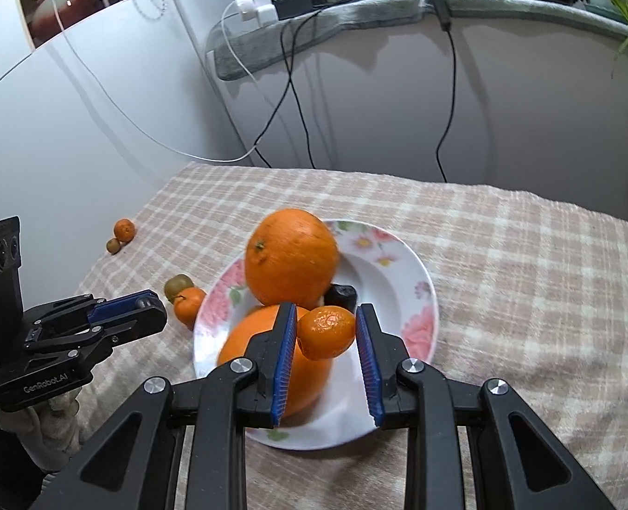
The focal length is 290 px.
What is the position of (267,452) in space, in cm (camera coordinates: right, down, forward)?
(-3.3, 13.6, 16.1)

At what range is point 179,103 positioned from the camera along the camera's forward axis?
1.592ft

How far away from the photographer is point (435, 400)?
0.209 feet

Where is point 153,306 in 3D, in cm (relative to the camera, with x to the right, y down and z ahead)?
(-10.7, 3.5, 16.7)

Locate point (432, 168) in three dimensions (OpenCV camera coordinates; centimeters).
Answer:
(20.0, -14.4, 43.8)

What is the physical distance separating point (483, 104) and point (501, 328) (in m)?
0.311

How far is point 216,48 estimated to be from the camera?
443 mm

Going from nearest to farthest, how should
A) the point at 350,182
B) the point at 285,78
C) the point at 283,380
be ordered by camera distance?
the point at 283,380, the point at 350,182, the point at 285,78

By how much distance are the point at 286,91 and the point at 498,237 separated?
0.421 m

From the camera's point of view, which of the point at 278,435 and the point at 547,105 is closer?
the point at 278,435

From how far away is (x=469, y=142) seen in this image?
364mm

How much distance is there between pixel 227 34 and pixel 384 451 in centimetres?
72.6

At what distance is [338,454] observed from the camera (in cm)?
15.0

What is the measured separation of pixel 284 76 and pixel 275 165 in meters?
0.240

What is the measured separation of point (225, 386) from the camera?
7.1 centimetres

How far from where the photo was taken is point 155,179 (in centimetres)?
49.6

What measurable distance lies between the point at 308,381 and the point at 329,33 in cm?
42.9

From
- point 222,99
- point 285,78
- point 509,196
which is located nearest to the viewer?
point 509,196

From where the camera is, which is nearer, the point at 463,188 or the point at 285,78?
the point at 463,188

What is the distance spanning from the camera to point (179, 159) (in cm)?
53.1

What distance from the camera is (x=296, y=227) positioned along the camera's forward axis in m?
0.184

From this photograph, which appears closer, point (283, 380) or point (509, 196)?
point (283, 380)

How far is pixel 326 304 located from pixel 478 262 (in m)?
0.129
